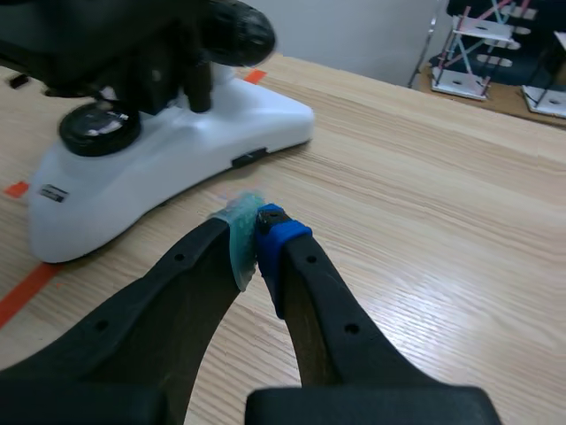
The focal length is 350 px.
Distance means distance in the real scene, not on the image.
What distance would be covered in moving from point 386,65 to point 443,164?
3.575 feet

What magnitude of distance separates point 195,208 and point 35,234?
0.131 meters

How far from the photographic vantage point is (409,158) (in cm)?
40.8

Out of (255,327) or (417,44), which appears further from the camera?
(417,44)

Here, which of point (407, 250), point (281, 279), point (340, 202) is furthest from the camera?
point (340, 202)

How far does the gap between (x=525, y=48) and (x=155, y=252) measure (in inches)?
47.69

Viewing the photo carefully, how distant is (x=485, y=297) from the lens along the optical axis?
0.297 metres

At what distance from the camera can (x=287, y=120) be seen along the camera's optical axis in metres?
0.372

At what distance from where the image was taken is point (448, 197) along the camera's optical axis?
0.370m

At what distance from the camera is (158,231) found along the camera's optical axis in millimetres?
323

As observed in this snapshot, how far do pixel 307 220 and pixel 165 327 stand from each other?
270mm

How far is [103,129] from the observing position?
10.99 inches

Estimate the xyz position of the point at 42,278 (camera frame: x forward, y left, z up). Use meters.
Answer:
(0.286, 0.206, -0.057)

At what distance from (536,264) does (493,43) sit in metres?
0.956

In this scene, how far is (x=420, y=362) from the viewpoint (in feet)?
0.851

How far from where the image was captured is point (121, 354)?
6.2 cm

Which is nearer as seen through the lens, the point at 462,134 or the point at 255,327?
the point at 255,327

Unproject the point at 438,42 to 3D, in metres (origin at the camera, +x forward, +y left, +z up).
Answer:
(1.172, -0.512, 0.574)

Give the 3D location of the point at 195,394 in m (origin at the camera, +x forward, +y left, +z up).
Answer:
(0.240, 0.065, -0.128)

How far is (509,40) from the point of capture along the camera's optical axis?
93.9 centimetres

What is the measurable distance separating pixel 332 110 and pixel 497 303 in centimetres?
29.7

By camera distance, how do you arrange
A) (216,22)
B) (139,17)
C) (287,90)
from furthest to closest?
(287,90) → (216,22) → (139,17)

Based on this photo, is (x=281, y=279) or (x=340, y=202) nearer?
(x=281, y=279)
